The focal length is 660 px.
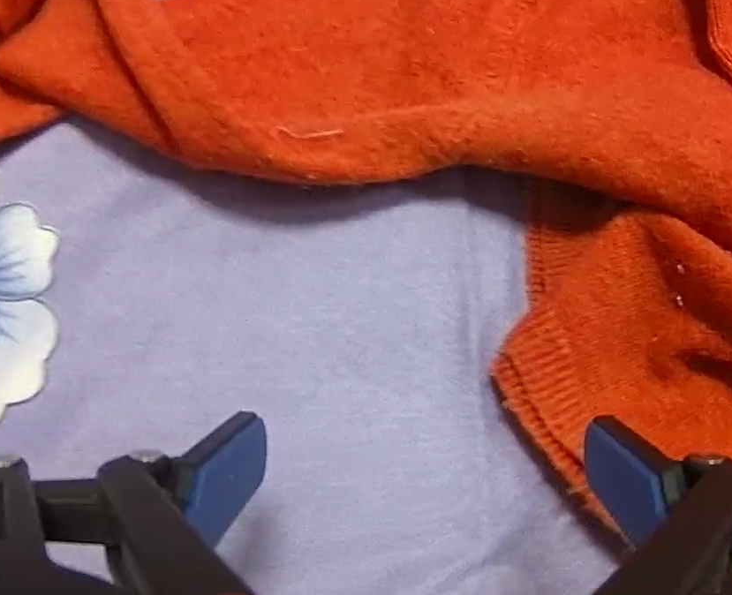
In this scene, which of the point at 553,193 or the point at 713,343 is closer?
the point at 713,343

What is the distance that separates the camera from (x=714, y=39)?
246mm

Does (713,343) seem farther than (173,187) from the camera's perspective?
No

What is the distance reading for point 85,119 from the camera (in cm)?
24.7

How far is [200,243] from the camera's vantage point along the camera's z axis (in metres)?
0.231

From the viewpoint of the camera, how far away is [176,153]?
231 millimetres

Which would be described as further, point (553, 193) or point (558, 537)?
point (553, 193)

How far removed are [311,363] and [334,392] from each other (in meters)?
0.012

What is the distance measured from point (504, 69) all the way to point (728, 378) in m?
0.147

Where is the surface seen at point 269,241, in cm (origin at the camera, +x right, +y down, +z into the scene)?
(-3.4, -2.0, 23.3)

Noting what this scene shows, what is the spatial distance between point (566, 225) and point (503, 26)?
0.316 ft

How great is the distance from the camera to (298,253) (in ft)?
0.761

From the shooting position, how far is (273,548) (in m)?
0.190

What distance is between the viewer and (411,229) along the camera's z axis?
0.779 ft

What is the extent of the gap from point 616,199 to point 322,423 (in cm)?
12.7

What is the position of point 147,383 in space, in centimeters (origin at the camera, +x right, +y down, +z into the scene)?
(-7.2, 2.9, 21.1)

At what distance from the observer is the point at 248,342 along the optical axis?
0.719 feet

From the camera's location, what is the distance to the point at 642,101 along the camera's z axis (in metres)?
0.227

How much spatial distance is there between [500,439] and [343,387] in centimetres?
5.4

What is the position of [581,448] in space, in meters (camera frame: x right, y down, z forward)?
(0.067, 0.048, 0.197)

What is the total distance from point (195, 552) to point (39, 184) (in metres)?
0.205
